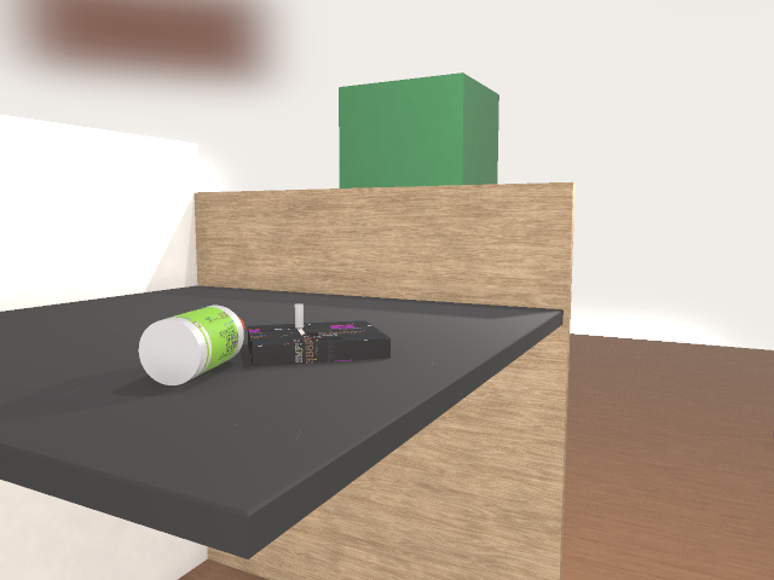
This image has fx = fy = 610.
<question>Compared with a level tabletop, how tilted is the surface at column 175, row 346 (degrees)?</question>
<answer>90</answer>
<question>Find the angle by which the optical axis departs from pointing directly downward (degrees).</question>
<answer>83</answer>
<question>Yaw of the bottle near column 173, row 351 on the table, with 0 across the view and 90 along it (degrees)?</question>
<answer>79</answer>
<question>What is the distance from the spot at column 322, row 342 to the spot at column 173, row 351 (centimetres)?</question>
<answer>17.6</answer>
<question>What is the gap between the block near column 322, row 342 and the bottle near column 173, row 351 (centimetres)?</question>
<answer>0.8</answer>
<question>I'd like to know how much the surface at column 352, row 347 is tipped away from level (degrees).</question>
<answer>89</answer>
